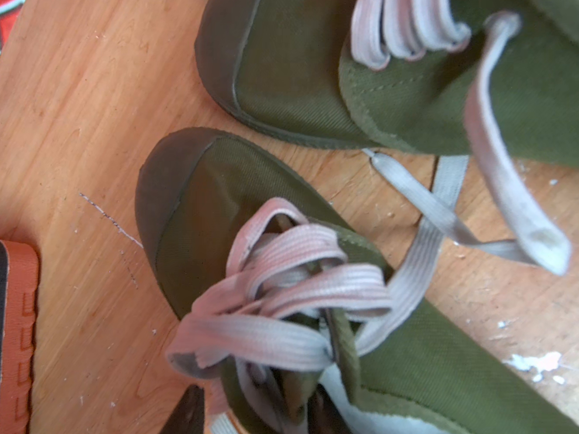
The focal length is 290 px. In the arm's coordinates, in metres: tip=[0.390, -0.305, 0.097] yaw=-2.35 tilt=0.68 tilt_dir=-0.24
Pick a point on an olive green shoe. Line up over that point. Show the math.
Olive green shoe: pixel (578, 78)
Going straight down, the gripper lands at: (305, 340)
Error right in the picture: about 0.088 m
Error up in the picture: about 0.085 m
Picture right, in the arm's axes = (cos(yaw), sin(yaw)) = (cos(-2.35), sin(-2.35)) = (-0.703, -0.711)
Picture up, in the arm's axes = (-sin(yaw), cos(yaw)) = (0.711, -0.703)
Move = error right * picture right + error up * picture up = 0.088 * (-0.703, -0.711) + 0.085 * (0.711, -0.703) = (-0.001, -0.122) m
New position = tip + move = (0.390, -0.305) + (-0.001, -0.122) = (0.389, -0.427) m
Distance to move = sqrt((-0.001)^2 + (-0.122)^2) = 0.122 m
Lined up before moving (within 0.02 m)? 0.122 >= 0.02, so no
